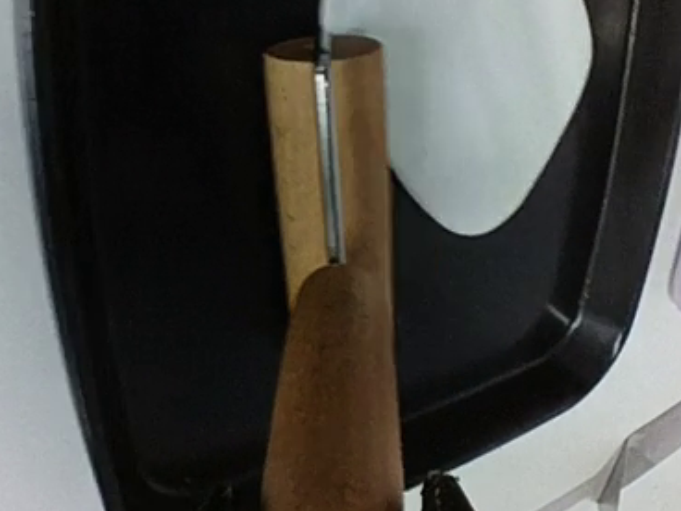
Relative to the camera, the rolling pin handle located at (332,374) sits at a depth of 11.5 centimeters.
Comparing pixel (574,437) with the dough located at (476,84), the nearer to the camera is the dough located at (476,84).
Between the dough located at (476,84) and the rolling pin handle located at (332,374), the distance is 12.0 centimeters.
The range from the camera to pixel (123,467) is 19.1 centimeters.
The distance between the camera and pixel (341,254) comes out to 15.9 centimeters.
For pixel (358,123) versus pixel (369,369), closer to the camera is pixel (369,369).
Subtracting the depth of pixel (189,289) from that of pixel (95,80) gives -3.9 centimeters.
